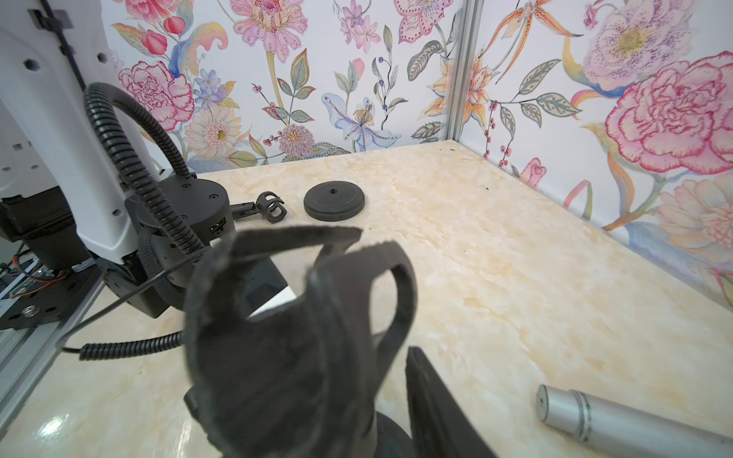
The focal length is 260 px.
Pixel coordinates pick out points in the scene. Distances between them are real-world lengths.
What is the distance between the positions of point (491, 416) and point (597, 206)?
39.8 centimetres

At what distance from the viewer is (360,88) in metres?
0.65

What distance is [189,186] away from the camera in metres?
0.21

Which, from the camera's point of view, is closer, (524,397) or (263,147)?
(524,397)

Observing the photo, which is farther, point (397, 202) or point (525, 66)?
point (525, 66)

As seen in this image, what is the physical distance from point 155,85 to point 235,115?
0.528 feet

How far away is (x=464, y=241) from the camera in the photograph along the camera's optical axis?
387mm

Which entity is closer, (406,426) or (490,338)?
(406,426)

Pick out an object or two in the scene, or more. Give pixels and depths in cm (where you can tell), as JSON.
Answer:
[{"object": "small black spare clip", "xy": [272, 207], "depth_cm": 45.3}, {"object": "black plastic clip", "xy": [286, 348]}]

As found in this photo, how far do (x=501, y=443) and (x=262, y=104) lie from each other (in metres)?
0.69

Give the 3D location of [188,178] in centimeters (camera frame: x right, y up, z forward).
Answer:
(-14.5, 3.3, 21.9)

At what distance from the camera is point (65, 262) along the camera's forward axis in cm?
33.7

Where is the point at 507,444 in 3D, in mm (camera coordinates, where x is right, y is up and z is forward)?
(117, -164, 201)

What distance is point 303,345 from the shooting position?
0.07 m

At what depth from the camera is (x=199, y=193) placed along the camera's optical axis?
20.3 cm

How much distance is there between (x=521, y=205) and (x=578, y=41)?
10.17 inches

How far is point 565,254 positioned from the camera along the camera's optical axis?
0.36 m

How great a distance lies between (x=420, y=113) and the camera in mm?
709
